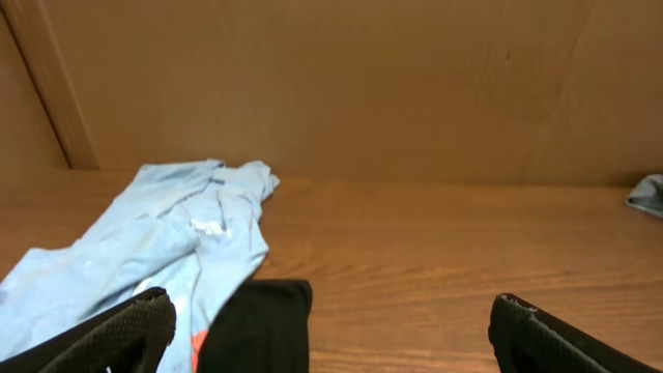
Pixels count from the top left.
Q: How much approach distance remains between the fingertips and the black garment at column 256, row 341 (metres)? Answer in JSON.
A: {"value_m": 0.127}
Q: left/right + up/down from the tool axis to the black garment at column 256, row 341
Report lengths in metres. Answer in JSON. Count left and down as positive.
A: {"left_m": 0.064, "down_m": 0.170}
